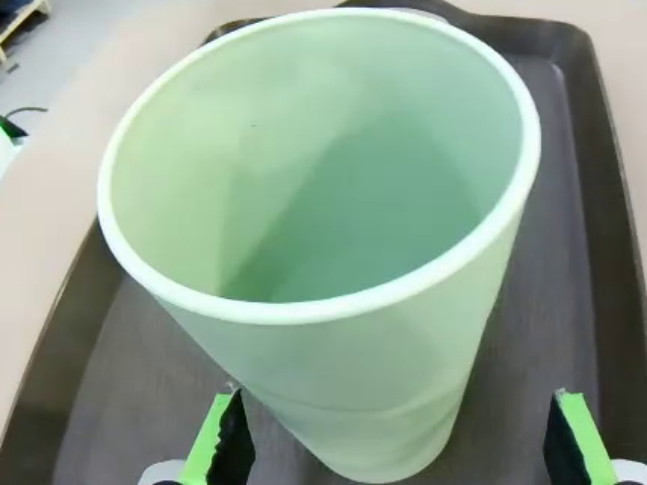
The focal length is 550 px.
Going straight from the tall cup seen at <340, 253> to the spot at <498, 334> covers 10.5 cm.
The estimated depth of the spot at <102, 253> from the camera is 29.3 cm.
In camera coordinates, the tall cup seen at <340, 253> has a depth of 17.0 cm.
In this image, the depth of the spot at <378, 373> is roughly 9.9 cm.
